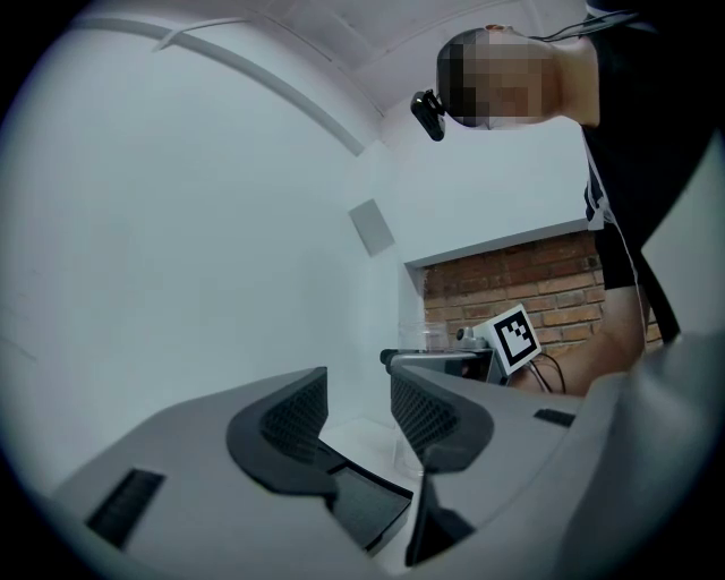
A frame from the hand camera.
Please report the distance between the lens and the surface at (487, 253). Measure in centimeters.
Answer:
62.3 cm or so.
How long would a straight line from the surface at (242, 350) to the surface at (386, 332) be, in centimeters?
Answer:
48.1 cm or so.
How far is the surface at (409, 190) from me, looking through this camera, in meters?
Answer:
Maybe 0.785 m.
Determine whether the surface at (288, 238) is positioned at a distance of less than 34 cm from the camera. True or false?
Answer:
false
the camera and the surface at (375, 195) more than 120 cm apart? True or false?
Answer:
false
